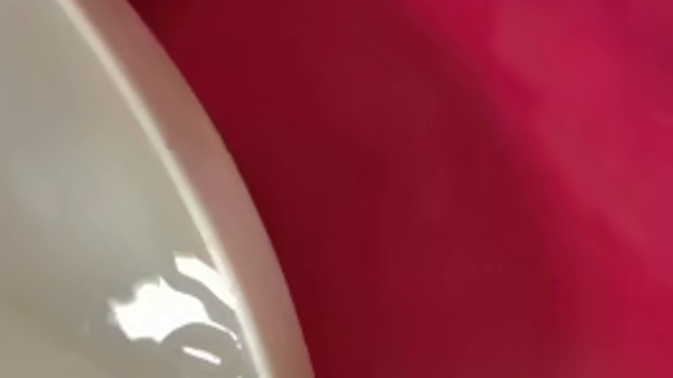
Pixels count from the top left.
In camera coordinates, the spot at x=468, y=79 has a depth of 10.4 centimetres.
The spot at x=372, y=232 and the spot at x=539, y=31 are 3.4 centimetres apart.
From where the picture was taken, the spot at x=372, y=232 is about 11.3 centimetres away.
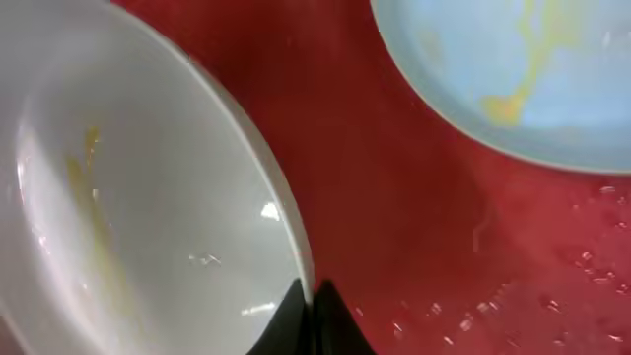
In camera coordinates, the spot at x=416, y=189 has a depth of 16.2 centimetres.
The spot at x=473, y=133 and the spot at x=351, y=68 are 6.8 centimetres apart.
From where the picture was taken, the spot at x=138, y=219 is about 14.0 centimetres away.
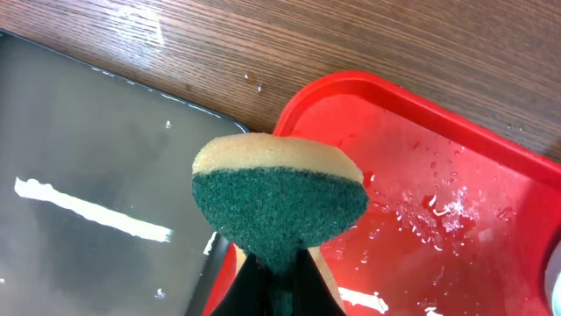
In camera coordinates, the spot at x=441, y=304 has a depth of 24.7 centimetres.
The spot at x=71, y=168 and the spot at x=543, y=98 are 34.2 centimetres apart.
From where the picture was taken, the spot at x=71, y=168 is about 19.6 centimetres away.
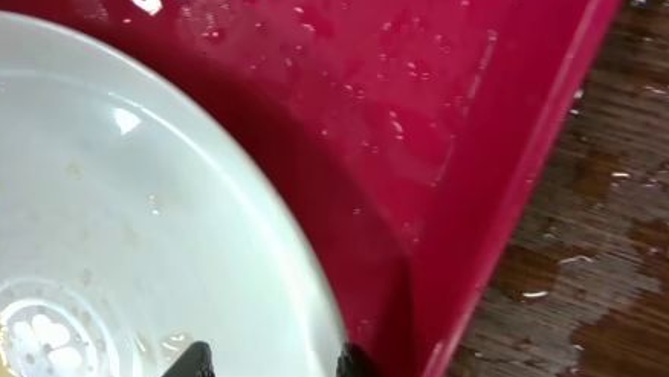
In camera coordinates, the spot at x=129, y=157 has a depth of 11.5 centimetres.
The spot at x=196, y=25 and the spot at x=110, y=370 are 9.8 centimetres apart.
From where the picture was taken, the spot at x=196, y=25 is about 11.3 centimetres away.
